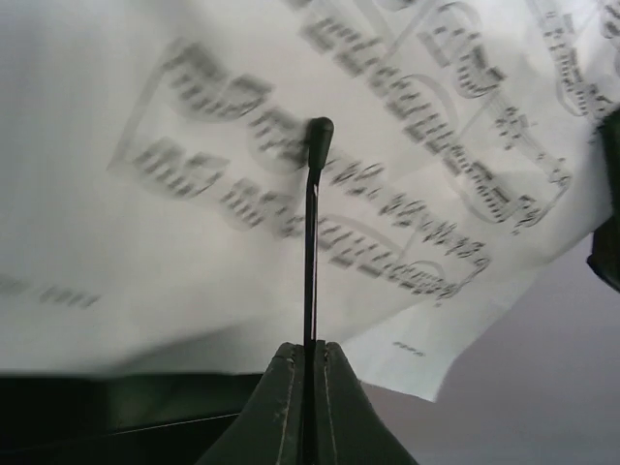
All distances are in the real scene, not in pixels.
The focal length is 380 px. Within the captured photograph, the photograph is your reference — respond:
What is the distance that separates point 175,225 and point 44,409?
64mm

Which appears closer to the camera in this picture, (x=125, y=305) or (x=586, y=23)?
(x=125, y=305)

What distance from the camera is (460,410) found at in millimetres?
610

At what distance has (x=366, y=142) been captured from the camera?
112mm

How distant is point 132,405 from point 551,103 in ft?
0.586

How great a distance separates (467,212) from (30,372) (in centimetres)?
15.0

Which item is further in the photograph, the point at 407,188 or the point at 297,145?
the point at 407,188

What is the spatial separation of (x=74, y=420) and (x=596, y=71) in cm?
20.7

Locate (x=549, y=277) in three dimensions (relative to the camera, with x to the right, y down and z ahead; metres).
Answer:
(0.328, 0.065, 0.507)

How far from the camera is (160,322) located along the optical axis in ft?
0.350

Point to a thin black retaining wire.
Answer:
(311, 242)

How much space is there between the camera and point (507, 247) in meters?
0.169

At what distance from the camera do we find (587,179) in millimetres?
158

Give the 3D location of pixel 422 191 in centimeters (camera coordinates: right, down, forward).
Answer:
(4.0, -1.3, 13.1)

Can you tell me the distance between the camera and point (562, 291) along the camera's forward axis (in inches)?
20.01

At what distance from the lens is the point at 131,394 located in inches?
4.59

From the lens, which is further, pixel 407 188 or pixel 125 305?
pixel 407 188

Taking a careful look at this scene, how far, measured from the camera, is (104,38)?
83mm
